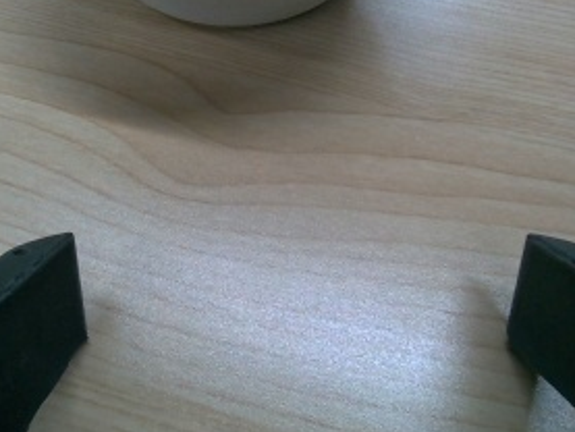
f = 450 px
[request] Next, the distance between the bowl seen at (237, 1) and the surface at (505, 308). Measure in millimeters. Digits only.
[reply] 103
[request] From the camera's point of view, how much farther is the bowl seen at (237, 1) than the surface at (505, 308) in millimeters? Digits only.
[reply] 21
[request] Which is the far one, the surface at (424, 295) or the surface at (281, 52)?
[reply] surface at (281, 52)
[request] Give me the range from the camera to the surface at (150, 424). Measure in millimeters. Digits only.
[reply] 87
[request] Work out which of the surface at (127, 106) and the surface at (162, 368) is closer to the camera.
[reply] surface at (162, 368)
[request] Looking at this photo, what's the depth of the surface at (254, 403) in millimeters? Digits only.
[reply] 90
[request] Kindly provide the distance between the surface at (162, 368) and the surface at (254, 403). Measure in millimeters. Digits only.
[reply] 20
